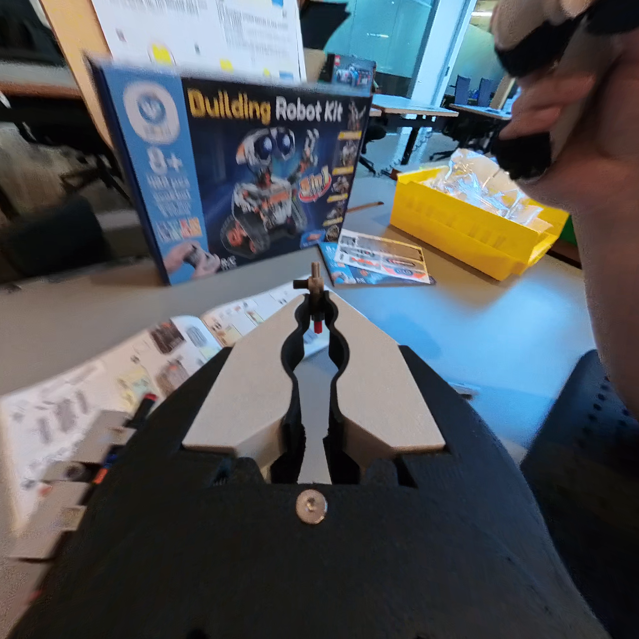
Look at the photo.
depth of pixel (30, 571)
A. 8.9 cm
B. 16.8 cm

B. 16.8 cm

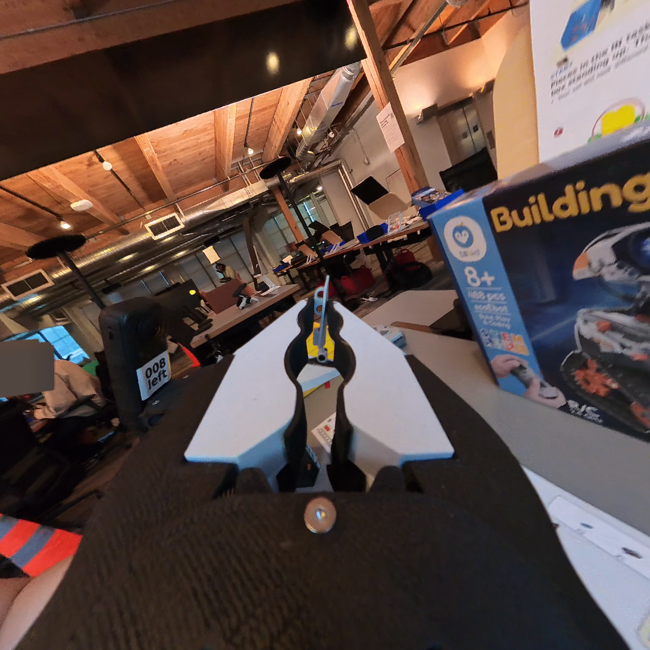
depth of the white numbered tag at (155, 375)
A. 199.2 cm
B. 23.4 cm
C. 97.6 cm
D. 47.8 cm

B. 23.4 cm

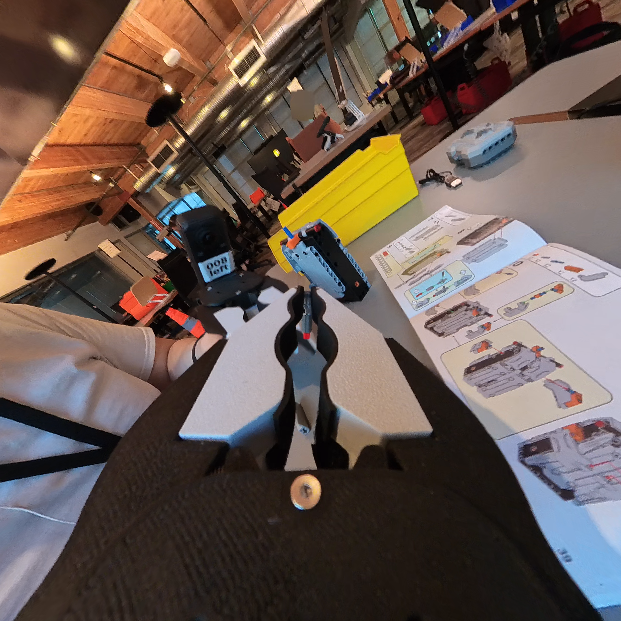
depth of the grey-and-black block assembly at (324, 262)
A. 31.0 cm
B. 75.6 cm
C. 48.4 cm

A. 31.0 cm

